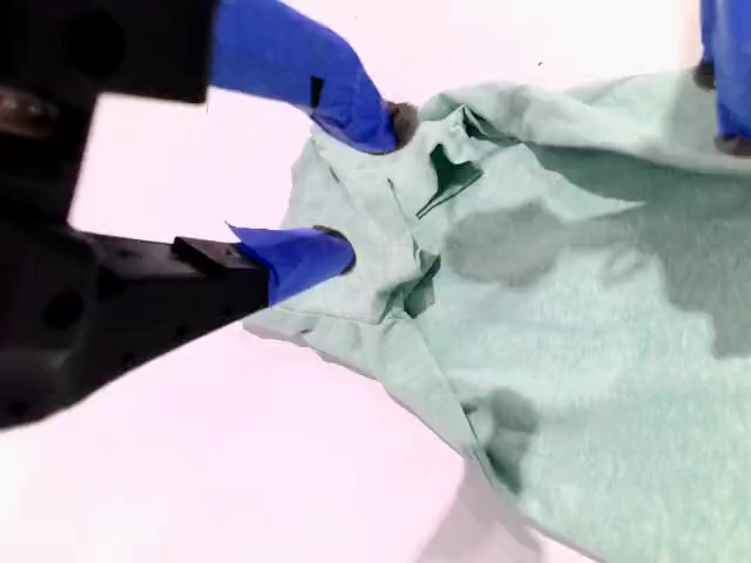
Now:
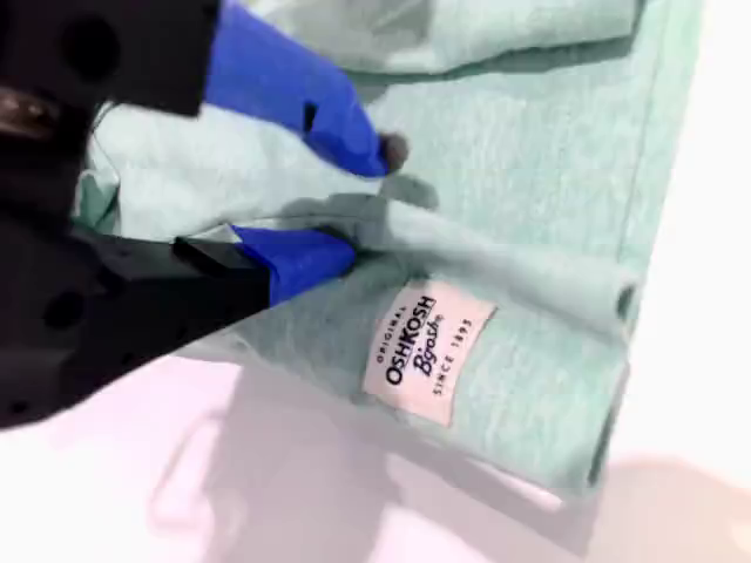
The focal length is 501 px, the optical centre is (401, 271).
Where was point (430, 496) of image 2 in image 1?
out of view
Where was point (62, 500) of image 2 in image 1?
[389, 458]
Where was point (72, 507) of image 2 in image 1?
[403, 464]
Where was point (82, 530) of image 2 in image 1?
[419, 484]
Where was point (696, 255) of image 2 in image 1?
out of view
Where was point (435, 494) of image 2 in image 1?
out of view
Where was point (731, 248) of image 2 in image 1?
out of view
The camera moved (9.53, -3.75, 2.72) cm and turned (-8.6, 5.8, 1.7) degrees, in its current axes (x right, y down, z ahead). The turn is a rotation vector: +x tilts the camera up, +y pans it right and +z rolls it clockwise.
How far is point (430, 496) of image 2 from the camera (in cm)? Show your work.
In image 1: out of view, so can't triangulate
Depth ≈ 10.6 cm
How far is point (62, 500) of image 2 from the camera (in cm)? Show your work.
In image 1: (389, 458)
Lens distortion: too large to triangulate
Depth ≈ 18.3 cm
